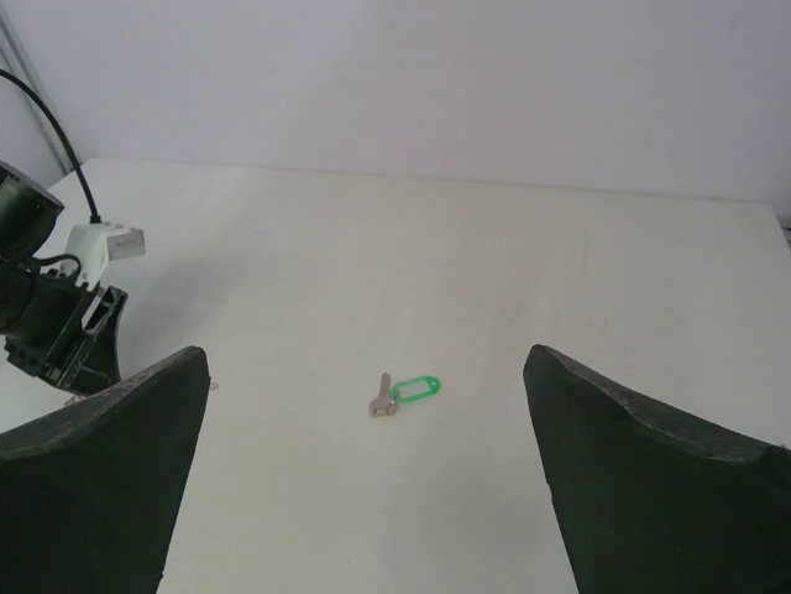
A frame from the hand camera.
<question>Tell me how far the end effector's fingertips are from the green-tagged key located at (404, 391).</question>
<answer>Close to 0.364 m.</answer>
